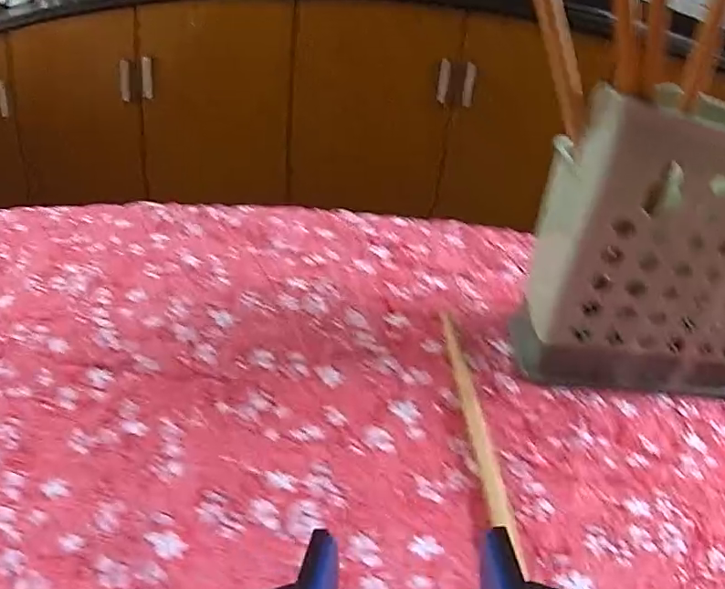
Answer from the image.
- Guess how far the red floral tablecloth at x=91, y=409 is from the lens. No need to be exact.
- Roughly 21 cm from the viewpoint.
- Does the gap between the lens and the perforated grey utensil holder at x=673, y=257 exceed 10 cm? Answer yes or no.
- Yes.
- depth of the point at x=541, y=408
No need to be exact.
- Approximately 23 cm.
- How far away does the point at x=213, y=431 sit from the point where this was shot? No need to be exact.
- 21 cm from the camera.
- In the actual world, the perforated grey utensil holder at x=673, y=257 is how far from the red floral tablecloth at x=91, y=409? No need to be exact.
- Looks like 25 cm.
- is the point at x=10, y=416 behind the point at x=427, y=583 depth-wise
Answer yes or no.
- Yes.
